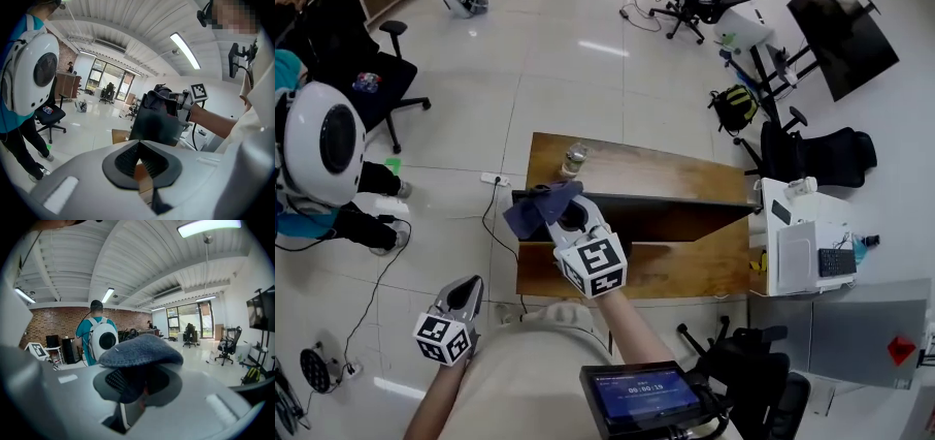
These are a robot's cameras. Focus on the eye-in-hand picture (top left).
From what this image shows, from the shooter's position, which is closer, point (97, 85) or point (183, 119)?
point (183, 119)

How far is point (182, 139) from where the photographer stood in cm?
101.1

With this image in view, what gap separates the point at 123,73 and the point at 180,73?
13.518 ft

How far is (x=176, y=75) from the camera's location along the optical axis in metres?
2.669

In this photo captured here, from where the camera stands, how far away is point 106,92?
3.173m

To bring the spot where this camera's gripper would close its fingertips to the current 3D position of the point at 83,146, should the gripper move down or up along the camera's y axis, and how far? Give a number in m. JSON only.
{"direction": "down", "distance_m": 0.625}

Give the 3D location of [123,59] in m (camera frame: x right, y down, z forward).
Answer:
(-0.942, -3.145, 3.545)

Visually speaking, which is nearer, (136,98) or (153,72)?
(153,72)

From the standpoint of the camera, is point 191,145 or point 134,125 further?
point 191,145

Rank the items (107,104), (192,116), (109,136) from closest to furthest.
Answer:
(192,116) < (109,136) < (107,104)

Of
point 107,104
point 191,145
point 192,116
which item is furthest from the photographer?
point 107,104

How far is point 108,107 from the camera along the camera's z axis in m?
3.064

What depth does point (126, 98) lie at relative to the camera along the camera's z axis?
551.0 centimetres

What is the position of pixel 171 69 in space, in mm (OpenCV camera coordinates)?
(1554, -1885, 2634)

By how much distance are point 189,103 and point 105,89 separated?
4.098m

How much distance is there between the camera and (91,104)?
8.191 feet

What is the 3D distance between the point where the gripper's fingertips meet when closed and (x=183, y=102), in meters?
0.200

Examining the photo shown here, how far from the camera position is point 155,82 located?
3936 millimetres

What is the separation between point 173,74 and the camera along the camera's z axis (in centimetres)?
287.4

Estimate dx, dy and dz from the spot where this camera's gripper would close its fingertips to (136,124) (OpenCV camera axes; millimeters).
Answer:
(-17, 13, 161)

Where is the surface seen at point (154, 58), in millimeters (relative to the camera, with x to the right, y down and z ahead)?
(692, -2143, 2325)

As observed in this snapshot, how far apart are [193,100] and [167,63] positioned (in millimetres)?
2631

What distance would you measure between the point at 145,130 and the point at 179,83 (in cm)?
300.8

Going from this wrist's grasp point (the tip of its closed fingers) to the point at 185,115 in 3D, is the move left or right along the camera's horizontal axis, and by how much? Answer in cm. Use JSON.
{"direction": "right", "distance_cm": 16.1}

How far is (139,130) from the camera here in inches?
11.34

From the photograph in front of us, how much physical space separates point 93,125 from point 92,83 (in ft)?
13.886

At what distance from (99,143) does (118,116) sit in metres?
1.507
